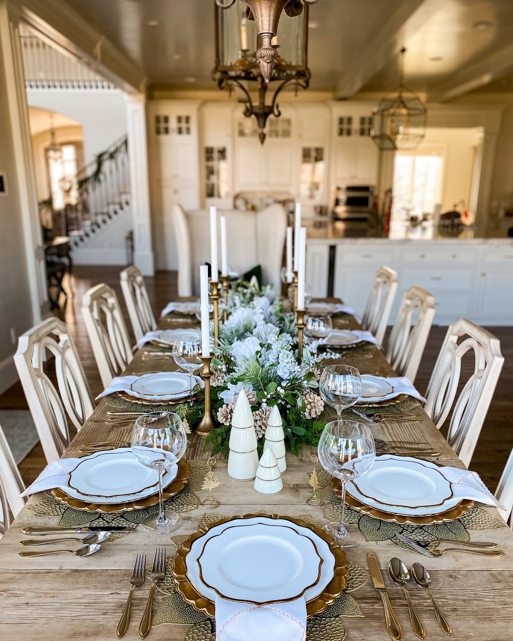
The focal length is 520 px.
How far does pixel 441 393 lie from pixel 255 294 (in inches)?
35.9

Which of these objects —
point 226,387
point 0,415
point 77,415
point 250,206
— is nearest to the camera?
point 226,387

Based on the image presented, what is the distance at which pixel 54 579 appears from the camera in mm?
856

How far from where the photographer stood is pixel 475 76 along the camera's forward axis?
7.18 meters

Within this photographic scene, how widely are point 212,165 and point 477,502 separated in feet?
27.4

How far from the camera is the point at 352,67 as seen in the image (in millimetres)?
6941

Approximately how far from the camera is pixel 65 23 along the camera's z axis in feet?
15.3

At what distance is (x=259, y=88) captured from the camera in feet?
8.46

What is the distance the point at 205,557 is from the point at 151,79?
333 inches

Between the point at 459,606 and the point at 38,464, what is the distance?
232 cm

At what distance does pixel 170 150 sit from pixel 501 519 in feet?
27.6

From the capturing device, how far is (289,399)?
1.24m

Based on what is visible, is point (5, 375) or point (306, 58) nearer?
point (306, 58)

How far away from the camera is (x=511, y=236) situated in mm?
5219

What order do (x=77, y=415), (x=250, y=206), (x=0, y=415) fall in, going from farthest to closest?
(x=250, y=206), (x=0, y=415), (x=77, y=415)

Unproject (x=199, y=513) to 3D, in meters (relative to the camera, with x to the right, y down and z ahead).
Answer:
(-0.11, 0.39, 1.03)

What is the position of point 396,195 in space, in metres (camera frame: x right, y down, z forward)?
(3.41, -3.04, 12.59)

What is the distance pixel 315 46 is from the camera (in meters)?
5.95

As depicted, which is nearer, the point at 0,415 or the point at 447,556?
the point at 447,556

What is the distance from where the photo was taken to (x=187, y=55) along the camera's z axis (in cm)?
645

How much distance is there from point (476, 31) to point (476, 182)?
15.2ft

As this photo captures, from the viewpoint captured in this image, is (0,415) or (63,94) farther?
(63,94)

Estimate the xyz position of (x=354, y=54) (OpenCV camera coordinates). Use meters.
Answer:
(1.19, -3.23, 6.27)
